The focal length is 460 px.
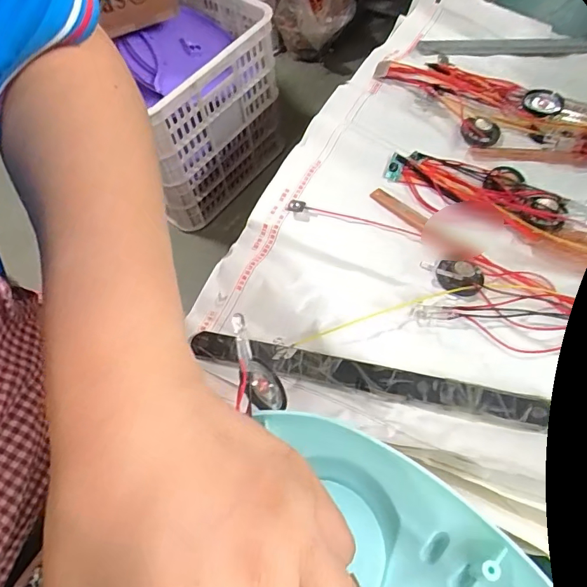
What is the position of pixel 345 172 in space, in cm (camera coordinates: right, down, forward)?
(3.6, -8.5, 32.4)

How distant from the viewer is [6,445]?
194 mm

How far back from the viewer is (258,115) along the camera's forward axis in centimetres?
119.2

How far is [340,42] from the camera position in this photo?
1516 mm

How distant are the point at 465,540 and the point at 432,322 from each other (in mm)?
124

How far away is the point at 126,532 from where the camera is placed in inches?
5.14

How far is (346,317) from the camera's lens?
28.1cm

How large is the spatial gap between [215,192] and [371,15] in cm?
95.8

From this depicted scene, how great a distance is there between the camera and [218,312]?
296 mm

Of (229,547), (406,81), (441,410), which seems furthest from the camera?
(406,81)

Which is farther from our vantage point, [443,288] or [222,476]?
[443,288]

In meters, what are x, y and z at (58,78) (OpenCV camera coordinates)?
(-0.103, -0.094, 0.201)

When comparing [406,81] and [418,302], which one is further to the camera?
[406,81]

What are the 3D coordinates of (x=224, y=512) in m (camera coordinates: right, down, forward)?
(-0.021, 0.066, 0.139)

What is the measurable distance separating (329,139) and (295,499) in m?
0.254

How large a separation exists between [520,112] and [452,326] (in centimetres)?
18.8

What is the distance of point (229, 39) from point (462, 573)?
1.178m

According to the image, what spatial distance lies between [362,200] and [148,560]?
246 millimetres

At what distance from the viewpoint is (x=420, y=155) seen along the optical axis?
13.03 inches

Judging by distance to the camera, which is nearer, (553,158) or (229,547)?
(229,547)

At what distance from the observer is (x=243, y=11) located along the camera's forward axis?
1082 mm

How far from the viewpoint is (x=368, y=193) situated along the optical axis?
0.315 m

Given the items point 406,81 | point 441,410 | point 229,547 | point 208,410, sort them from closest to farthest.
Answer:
1. point 229,547
2. point 208,410
3. point 441,410
4. point 406,81
